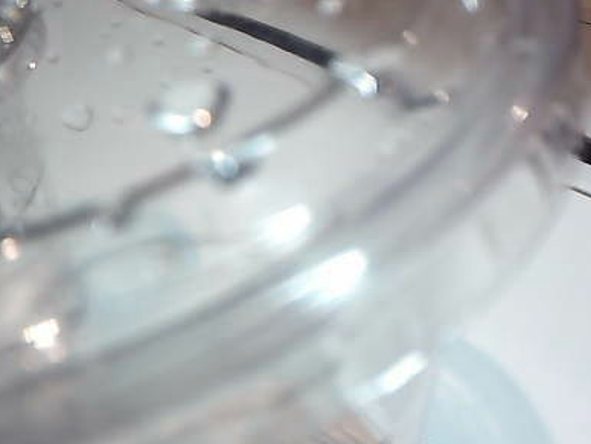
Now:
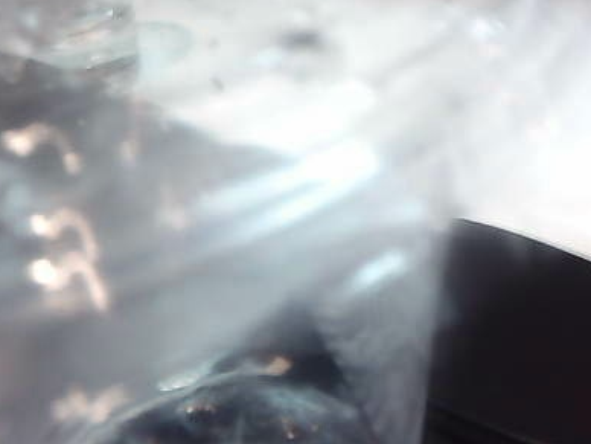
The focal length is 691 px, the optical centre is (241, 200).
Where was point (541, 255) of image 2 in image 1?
out of view
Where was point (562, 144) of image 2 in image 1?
out of view
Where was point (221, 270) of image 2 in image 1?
out of view
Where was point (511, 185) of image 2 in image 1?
out of view
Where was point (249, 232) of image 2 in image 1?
out of view
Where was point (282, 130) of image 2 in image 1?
out of view
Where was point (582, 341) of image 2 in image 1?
out of view
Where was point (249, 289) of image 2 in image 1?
out of view
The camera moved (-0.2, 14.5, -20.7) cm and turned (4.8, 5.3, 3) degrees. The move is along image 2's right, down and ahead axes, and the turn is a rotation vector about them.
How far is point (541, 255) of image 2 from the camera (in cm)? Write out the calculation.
Match in image 1: out of view, so can't triangulate
Depth by eye ≈ 23.6 cm
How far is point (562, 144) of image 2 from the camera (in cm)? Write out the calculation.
Match in image 1: out of view, so can't triangulate
Depth by eye ≈ 29.2 cm
